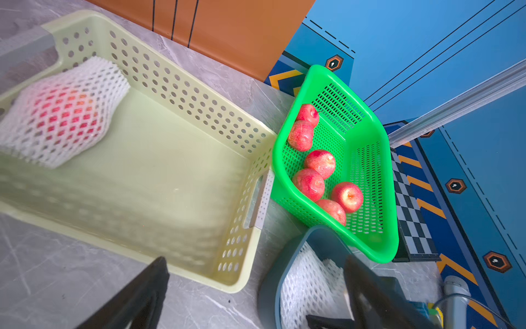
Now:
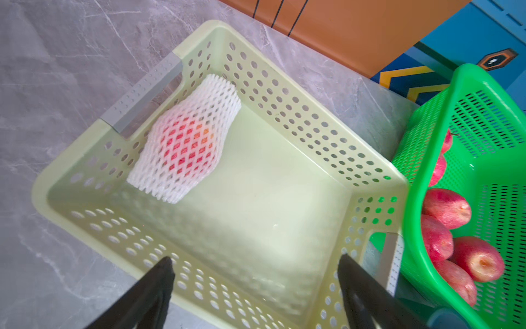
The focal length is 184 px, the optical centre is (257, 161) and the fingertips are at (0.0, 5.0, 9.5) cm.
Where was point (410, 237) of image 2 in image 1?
[276, 170]
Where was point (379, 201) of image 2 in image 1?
[263, 156]
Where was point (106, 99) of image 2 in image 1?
out of view
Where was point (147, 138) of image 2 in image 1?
[14, 102]
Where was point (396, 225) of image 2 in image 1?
[269, 164]
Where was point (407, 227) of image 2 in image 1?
[274, 163]
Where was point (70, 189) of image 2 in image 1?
out of view
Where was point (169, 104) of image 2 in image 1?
[44, 76]
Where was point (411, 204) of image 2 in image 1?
[275, 145]
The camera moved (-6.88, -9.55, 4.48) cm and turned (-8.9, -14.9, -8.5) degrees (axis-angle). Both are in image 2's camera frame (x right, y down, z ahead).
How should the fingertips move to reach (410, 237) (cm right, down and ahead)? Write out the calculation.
Same point in image 1: (276, 170)
Lens distortion: small
Corrected for the turn = (276, 170) rotated by (8.9, 14.9, 8.5) degrees = (327, 148)
Shift in y = 148 − 237 = -89 px
Pixels from centre = 148 − 161 = -13 px
Depth = (focal length × move down − pixels from centre × move ahead) / shift = (184 × (-9.55) − (-13) × 4.48) / (-89) = (-1757.2 − (-58.24)) / (-89) = -1698.96 / (-89) = 19.1 cm
Right of the camera ≈ 16.0 cm
Down from the camera ≈ 7.4 cm
From the fingertips = (right, down, depth) − fingertips = (16.0, 7.4, 19.1) − (0.0, 5.0, 9.5) = (16.0, 2.4, 9.6) cm
Between the fingers? no
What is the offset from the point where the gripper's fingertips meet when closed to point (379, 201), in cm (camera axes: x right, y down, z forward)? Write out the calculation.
Same point in image 1: (263, 156)
Lens distortion: small
Corrected for the turn = (263, 156) rotated by (8.9, 14.9, 8.5) degrees = (316, 131)
Shift in y = 131 − 201 = -70 px
Pixels from centre = 131 − 161 = -30 px
Depth = (focal length × move down − pixels from centre × move ahead) / shift = (184 × (-9.55) − (-30) × 4.48) / (-70) = (-1757.2 − (-134.4)) / (-70) = -1622.8 / (-70) = 23.2 cm
Right of the camera ≈ 15.5 cm
Down from the camera ≈ 4.7 cm
From the fingertips = (right, down, depth) − fingertips = (15.5, 4.7, 23.2) − (0.0, 5.0, 9.5) = (15.5, -0.3, 13.7) cm
Between the fingers? no
